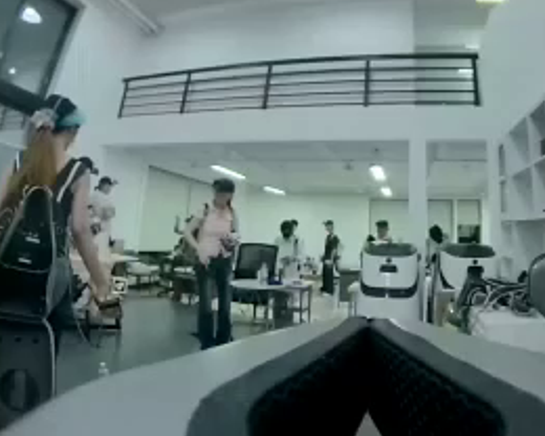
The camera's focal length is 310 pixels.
Q: For this image, determine the depth of the spot at (288, 38). Measure in feet.
A: 15.0 ft
Q: I'm trying to tell which is farther from the camera, the spot at (374, 19) or the spot at (445, 198).
A: the spot at (445, 198)
Q: Give an estimate of the distance between the spot at (288, 38) and the spot at (466, 95). Measure in feet.
A: 9.6 ft
Q: Is the spot at (290, 302) farther from the camera than the spot at (242, 288), or is it the other way around?
A: the spot at (290, 302)
